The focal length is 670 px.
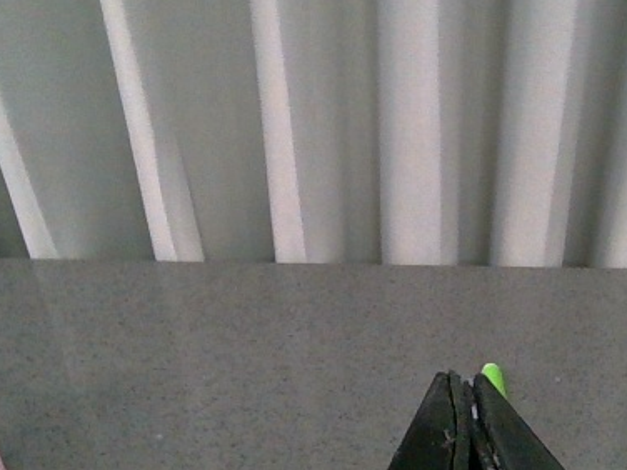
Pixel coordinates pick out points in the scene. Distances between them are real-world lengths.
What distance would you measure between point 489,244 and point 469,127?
0.428ft

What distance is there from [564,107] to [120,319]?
16.70 inches

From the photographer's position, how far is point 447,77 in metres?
0.548

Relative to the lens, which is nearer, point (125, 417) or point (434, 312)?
point (125, 417)

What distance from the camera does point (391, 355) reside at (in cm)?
52.8

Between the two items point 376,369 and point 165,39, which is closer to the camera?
point 376,369

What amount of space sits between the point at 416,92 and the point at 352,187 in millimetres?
134

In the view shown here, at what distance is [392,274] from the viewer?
0.639 metres

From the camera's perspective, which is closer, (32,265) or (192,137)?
(192,137)

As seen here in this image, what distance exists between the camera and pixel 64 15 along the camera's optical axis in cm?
60.5

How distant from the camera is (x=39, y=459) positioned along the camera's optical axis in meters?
0.461

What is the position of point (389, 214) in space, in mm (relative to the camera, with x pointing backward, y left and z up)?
(-639, -74, 20)

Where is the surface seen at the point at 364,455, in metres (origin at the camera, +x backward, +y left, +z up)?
(-0.436, -0.034, -0.146)

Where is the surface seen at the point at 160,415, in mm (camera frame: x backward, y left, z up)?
(-488, 108, -130)

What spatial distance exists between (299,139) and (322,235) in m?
0.111

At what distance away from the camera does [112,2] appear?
548 mm

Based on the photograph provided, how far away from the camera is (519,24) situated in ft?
1.762

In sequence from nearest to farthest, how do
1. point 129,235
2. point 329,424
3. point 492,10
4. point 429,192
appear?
point 329,424
point 492,10
point 429,192
point 129,235

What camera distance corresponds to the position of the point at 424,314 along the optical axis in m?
0.575

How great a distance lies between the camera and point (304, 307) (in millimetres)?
599

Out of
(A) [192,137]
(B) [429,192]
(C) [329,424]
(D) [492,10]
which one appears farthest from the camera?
(A) [192,137]

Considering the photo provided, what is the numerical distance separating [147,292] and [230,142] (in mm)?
162

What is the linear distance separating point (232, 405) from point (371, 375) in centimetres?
10.5
